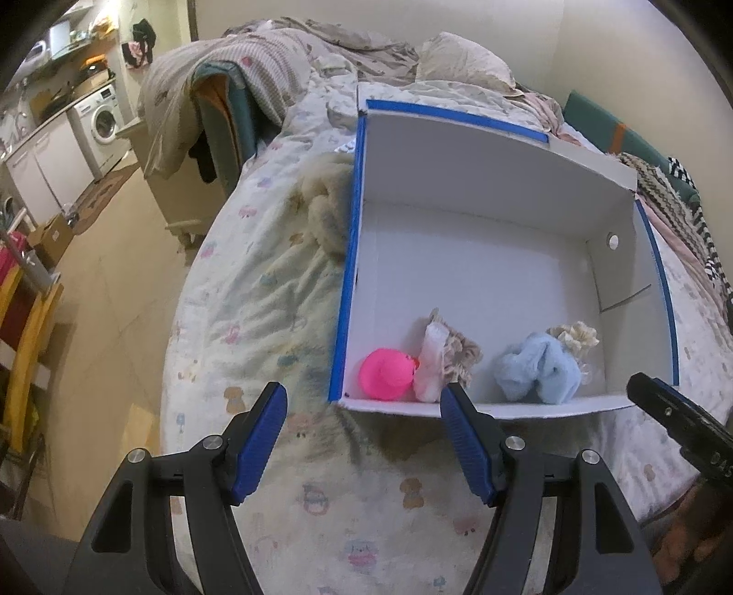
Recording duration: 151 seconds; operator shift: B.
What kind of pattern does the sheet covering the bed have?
Small printed cartoon-like figures
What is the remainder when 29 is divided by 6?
Five
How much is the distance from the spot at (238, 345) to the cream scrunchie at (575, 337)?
approx. 0.334 m
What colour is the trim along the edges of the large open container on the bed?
Blue
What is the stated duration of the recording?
The stated duration of the recording is 151 seconds.
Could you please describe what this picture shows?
A black gripper is positioned before an open white box holding several soft-looking items on a bed, with a washing machine in the background to the left.
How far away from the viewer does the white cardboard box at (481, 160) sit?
approx. 0.228 m
